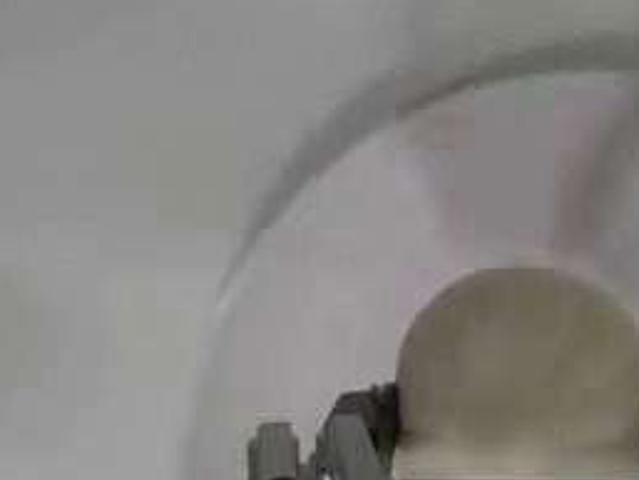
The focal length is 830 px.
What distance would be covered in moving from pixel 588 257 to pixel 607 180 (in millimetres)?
32

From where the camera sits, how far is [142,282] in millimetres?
353

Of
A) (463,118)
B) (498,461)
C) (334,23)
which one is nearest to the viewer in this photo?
(498,461)

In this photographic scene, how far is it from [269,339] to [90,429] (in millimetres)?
87

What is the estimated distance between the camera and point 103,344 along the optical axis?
35.7cm

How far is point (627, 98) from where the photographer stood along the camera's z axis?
294mm

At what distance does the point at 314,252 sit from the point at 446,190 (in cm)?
5.6

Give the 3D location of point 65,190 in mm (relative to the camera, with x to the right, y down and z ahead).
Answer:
(-99, -20, 357)

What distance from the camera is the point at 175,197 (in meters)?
0.349

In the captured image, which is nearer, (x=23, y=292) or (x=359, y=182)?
(x=359, y=182)

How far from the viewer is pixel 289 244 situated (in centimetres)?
32.1

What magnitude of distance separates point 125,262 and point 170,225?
24 millimetres

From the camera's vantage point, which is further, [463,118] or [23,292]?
[23,292]

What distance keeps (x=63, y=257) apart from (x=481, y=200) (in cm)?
17.0

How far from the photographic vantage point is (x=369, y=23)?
1.088ft

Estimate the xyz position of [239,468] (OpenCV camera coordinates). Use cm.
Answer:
(-2.9, 8.9, 33.8)

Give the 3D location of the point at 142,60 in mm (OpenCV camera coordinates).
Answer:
(-69, -72, 349)

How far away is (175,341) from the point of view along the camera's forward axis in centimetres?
35.2

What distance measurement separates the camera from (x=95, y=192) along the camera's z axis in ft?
1.166

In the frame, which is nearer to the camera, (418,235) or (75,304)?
(418,235)

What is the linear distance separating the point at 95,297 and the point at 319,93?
0.122 meters

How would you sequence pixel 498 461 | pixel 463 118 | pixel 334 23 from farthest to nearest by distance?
1. pixel 334 23
2. pixel 463 118
3. pixel 498 461

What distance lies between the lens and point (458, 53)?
1.067 feet
